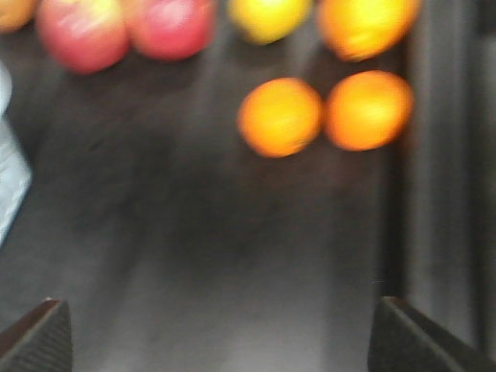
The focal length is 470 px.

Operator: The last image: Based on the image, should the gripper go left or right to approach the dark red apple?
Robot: Left.
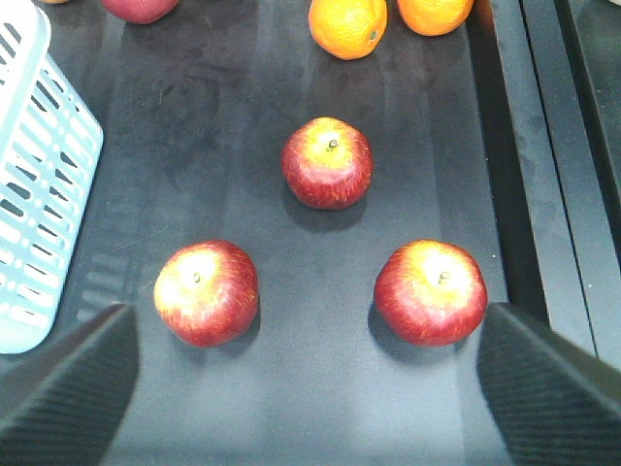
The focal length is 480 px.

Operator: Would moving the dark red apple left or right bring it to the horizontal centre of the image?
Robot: Left.
